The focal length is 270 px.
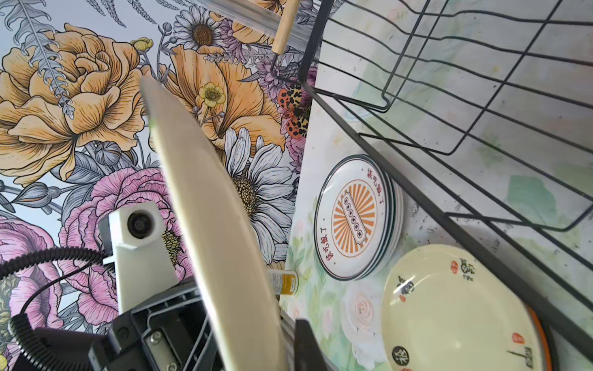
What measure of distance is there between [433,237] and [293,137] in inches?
19.97

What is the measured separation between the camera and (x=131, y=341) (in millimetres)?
175

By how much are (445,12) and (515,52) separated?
132 millimetres

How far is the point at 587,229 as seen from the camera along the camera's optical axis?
0.724ft

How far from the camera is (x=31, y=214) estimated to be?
1.701 ft

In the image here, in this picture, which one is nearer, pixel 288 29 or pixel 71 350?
pixel 71 350

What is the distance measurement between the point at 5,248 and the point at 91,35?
0.445 m

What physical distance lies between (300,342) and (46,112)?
715mm

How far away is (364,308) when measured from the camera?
0.415 m

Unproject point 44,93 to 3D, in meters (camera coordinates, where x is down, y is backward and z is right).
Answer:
(-0.179, -0.532, -0.525)

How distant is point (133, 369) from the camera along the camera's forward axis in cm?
17.4

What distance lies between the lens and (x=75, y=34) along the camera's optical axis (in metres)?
0.558

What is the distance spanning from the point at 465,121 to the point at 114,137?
65.8cm

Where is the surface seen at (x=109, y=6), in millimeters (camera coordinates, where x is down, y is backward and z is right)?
(-381, -587, -427)

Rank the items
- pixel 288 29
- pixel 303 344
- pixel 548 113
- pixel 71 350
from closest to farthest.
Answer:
pixel 303 344, pixel 71 350, pixel 548 113, pixel 288 29

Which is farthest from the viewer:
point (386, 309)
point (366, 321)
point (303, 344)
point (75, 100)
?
point (75, 100)

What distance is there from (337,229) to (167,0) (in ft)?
2.132

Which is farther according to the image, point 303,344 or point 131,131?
point 131,131

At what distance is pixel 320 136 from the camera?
0.637 m

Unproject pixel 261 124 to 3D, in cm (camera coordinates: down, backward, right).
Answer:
(-15.5, -73.6, -9.9)

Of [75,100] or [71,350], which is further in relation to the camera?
[75,100]

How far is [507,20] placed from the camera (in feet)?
0.981

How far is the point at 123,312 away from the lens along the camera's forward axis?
194 mm
